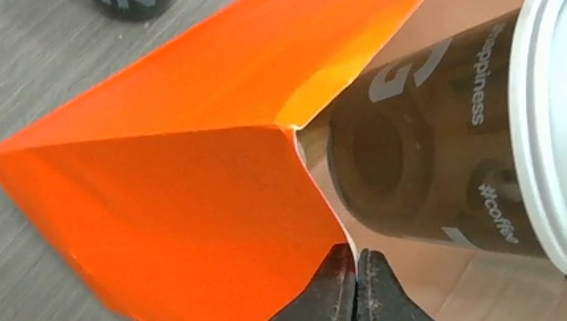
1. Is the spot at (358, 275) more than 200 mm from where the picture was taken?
No.
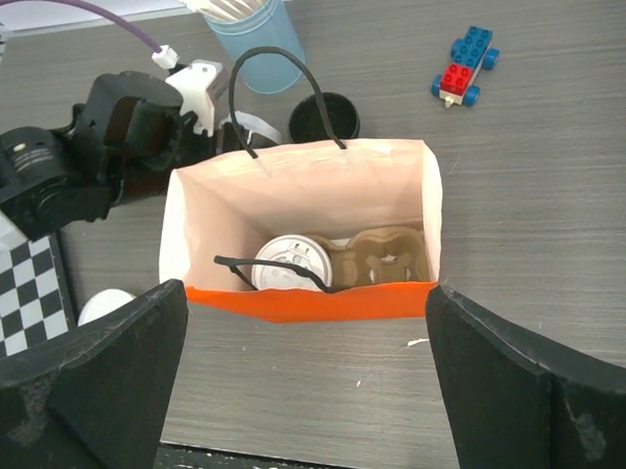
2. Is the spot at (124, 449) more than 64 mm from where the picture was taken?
Yes.
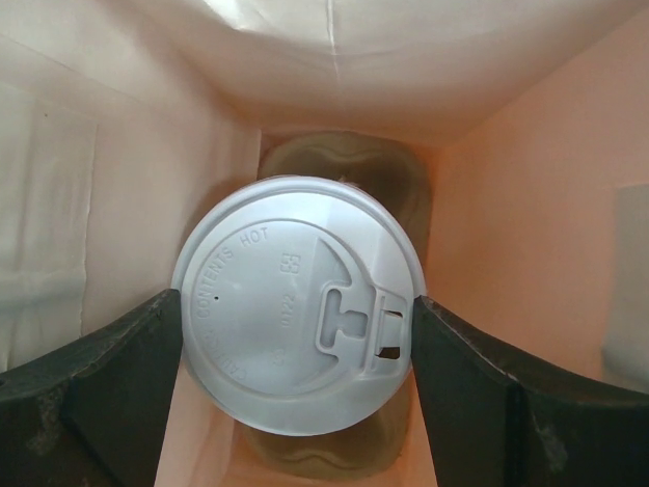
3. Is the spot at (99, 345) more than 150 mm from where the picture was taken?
No.
